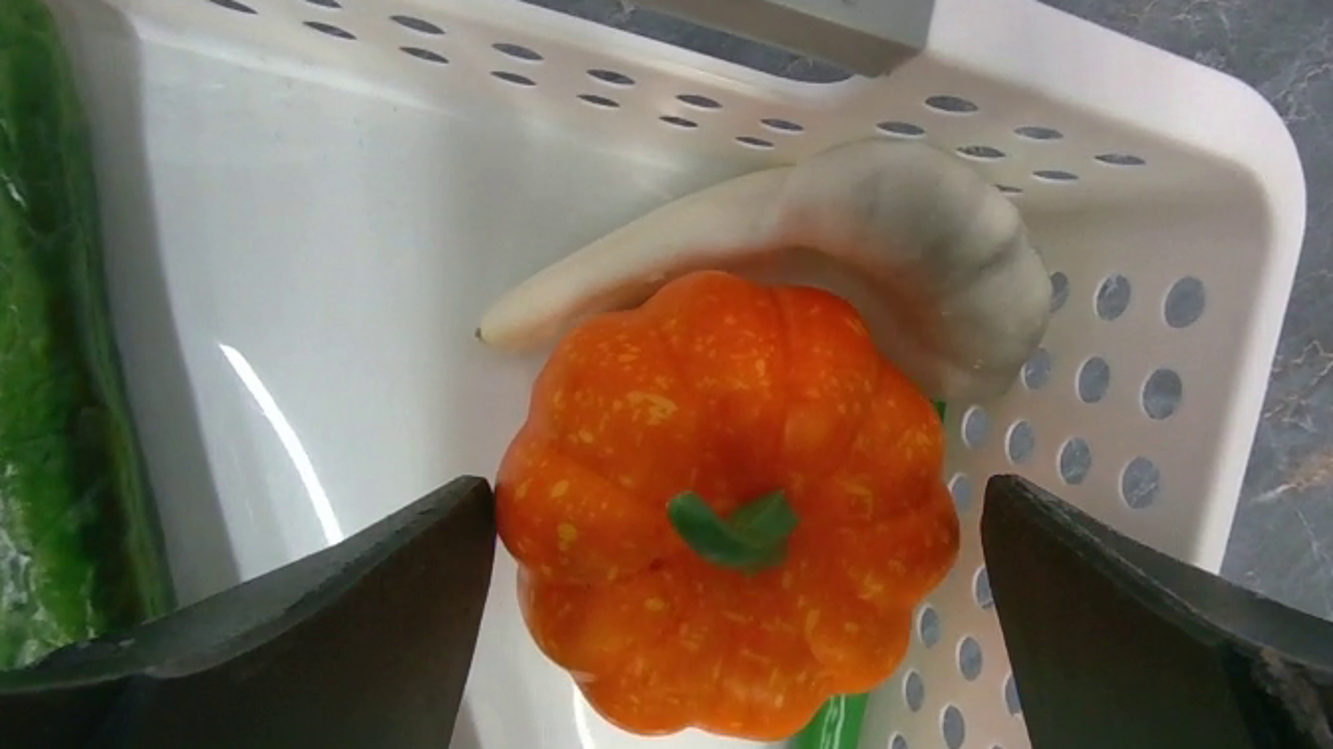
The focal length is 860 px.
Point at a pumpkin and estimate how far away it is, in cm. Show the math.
Pixel: (730, 531)
Opposite edges: (528, 621), (921, 392)
Apparent span = √((921 − 528)² + (621 − 392)²) = 455 px
Physical span ≈ 7.5 cm
Depth = focal length × physical span ÷ apparent span = 860 × 7.5 ÷ 455 = 14.2 cm
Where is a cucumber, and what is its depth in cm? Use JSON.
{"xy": [28, 475], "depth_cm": 12.9}
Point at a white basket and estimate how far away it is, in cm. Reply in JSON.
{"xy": [362, 161], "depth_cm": 15.8}
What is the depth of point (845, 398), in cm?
13.8
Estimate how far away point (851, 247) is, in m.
0.14
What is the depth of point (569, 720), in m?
0.19
